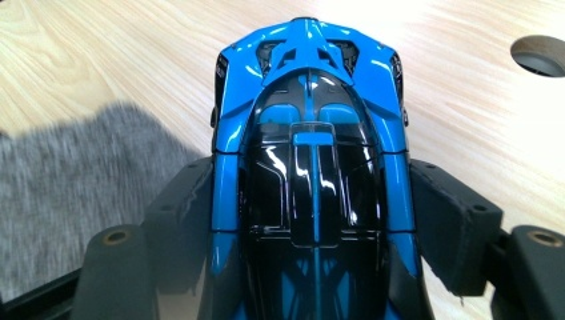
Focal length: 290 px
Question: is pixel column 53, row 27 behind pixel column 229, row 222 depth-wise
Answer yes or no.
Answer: Yes.

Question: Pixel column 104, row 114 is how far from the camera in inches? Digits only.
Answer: 10.0

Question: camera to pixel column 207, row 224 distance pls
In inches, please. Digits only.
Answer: 3.1

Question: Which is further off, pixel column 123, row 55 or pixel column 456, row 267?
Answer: pixel column 123, row 55

